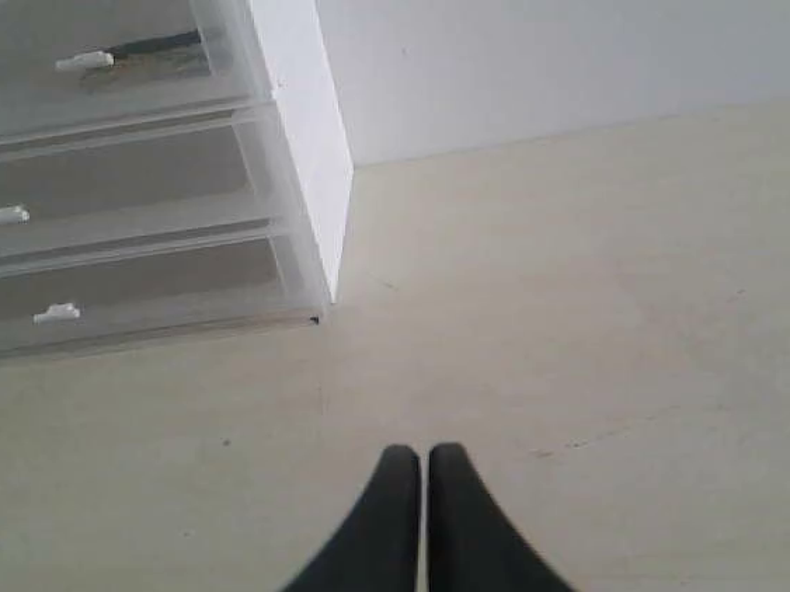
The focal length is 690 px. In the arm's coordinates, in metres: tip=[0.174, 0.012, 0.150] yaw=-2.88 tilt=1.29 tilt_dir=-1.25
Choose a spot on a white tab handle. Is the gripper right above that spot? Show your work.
White tab handle: pixel (91, 59)
Going straight down, the gripper lands: below the image
Offset right in the image ≈ -0.186 m
Offset up in the image ≈ 0.313 m
Image right, in the arm's axes = (cos(yaw), sin(yaw)) = (cos(-2.88), sin(-2.88)) = (-0.966, -0.259)
Image up, in the arm's axes = (-sin(yaw), cos(yaw)) = (0.259, -0.966)
Move = offset right * image right + offset up * image up = -0.186 * (-0.966, -0.259) + 0.313 * (0.259, -0.966) = (0.261, -0.254) m
Target = tip + move = (0.174, 0.012) + (0.261, -0.254) = (0.435, -0.242) m
Distance to move = sqrt(0.261^2 + (-0.254)^2) = 0.364 m
Lined up (within 0.02 m)? 0.364 >= 0.02, so no
